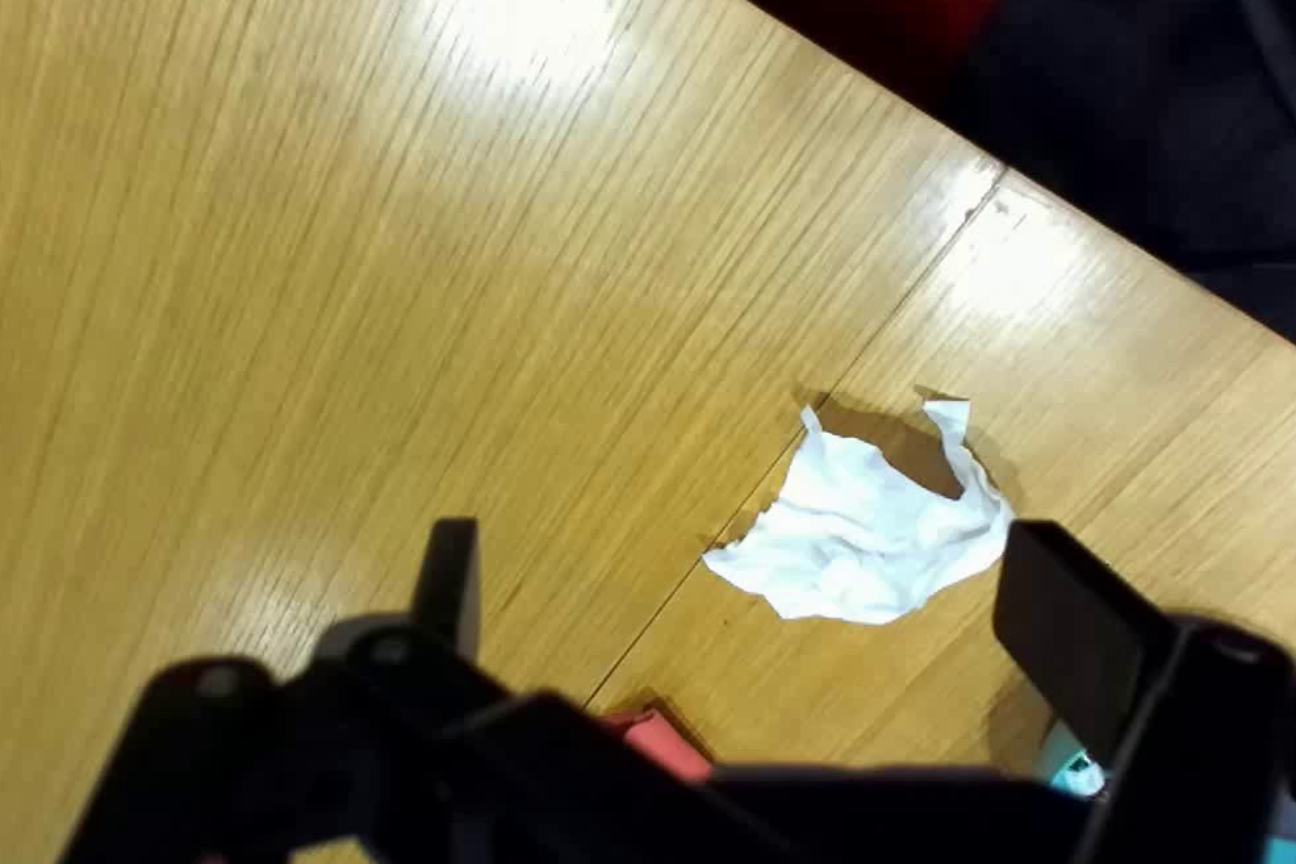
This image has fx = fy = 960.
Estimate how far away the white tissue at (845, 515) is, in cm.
50.1
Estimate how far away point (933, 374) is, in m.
0.498
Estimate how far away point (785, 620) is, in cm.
57.9
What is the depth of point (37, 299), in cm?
58.3
